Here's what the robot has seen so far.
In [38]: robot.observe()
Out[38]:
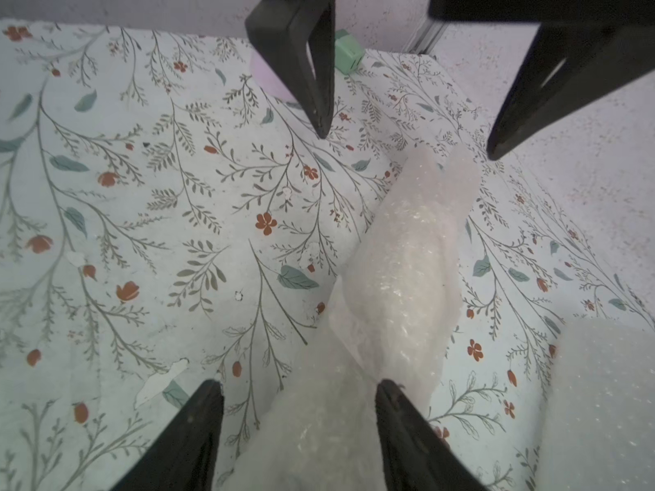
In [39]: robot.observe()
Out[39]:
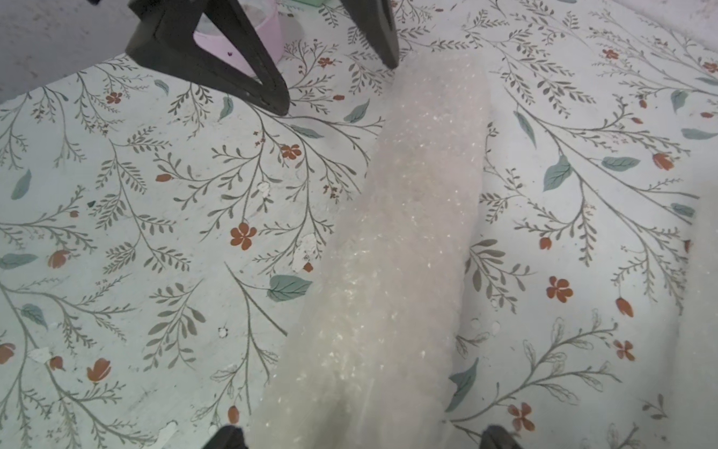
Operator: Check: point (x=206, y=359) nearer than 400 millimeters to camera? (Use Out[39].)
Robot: yes
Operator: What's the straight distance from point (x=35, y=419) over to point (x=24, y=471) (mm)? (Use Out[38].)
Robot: 19 millimeters or so.
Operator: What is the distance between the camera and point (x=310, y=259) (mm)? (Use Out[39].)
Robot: 236 millimeters, roughly.
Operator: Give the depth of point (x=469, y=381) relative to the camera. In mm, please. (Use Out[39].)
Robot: I'd say 197 millimeters.
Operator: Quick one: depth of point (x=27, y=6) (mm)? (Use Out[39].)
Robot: Looks like 336 millimeters.
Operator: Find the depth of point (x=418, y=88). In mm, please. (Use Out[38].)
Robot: 450 millimeters or so.
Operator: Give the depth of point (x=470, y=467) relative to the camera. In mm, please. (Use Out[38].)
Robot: The camera is 208 millimeters from point (x=470, y=467).
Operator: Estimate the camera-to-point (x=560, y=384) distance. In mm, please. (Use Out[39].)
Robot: Estimated at 196 millimeters.
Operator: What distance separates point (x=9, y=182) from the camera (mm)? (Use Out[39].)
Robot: 265 millimeters or so.
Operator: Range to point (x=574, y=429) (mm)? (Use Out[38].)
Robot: Point (x=574, y=429) sits about 216 millimeters away.
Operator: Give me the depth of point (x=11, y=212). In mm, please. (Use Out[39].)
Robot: Its depth is about 251 millimeters.
